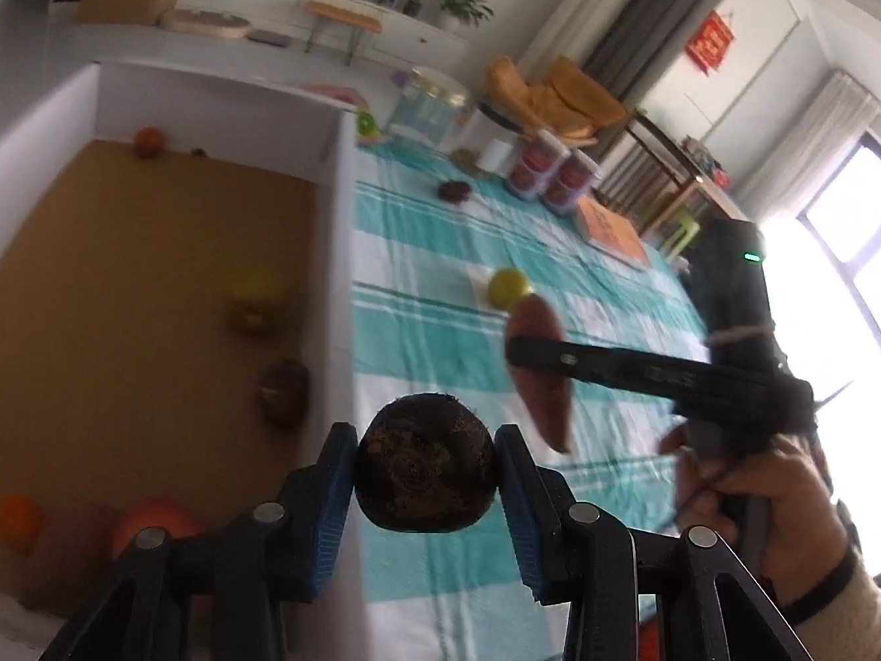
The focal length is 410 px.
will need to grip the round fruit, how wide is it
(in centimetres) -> 3.8
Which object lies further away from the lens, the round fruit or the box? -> box
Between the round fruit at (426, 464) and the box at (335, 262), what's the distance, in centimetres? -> 16.5
